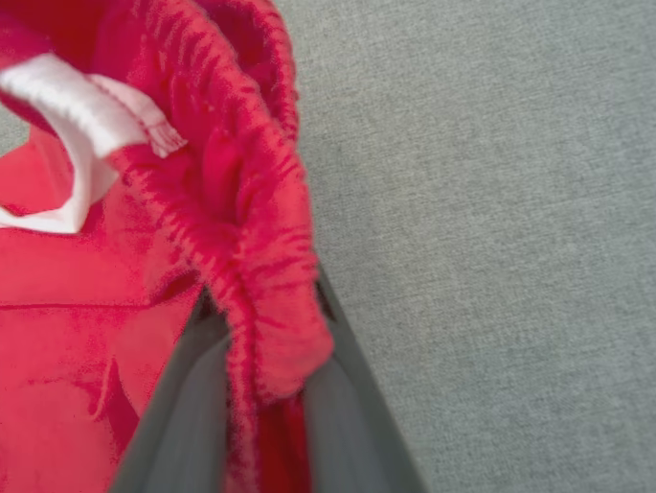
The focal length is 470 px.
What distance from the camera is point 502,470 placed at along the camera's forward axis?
16.4cm

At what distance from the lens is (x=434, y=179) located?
0.598 feet

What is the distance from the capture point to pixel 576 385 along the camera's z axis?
168 millimetres

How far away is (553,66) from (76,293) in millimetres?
204

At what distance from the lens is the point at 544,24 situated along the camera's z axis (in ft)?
0.634

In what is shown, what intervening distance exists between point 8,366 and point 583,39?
26.1 centimetres

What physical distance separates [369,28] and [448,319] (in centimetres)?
12.1

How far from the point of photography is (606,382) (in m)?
0.167

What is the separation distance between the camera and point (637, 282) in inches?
6.80

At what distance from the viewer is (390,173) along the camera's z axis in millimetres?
184

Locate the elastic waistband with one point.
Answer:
(248, 186)

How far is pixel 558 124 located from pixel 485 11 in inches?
2.15

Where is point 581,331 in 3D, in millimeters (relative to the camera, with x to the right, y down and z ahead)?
(81, 27, 170)

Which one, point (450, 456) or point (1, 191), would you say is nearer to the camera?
point (450, 456)

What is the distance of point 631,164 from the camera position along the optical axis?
0.181 metres

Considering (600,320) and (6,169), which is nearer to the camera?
(600,320)

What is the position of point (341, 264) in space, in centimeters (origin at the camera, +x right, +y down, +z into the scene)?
(0.4, 0.6, 17.8)
